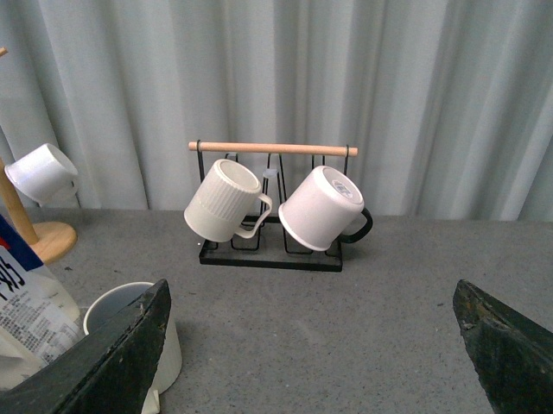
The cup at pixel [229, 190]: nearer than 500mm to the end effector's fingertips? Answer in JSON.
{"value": true}
